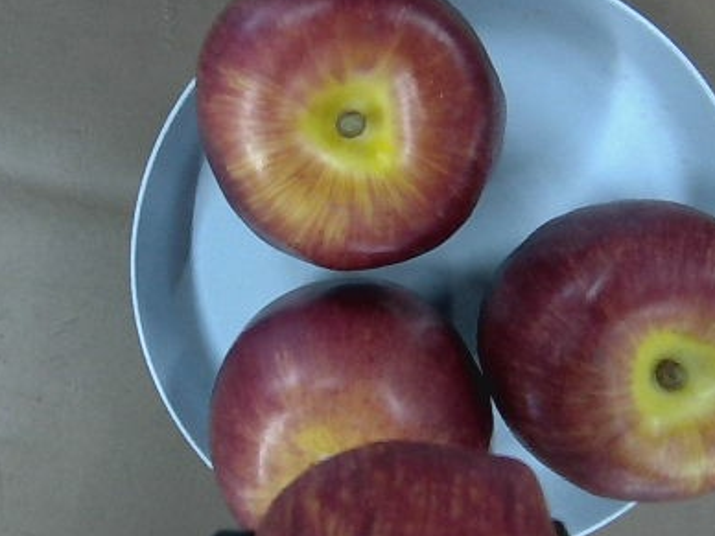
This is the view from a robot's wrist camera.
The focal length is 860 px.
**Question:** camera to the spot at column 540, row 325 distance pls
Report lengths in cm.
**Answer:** 21.2 centimeters, roughly.

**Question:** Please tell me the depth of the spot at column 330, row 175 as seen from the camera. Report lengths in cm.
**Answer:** Maybe 19.5 centimeters.

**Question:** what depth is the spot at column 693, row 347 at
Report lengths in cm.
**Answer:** Maybe 20.6 centimeters.

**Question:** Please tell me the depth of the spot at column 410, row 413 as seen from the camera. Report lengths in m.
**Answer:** It's roughly 0.210 meters from the lens.

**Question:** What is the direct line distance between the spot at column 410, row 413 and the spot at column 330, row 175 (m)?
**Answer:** 0.061 meters or so.

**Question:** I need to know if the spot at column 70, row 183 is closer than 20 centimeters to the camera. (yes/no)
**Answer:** no

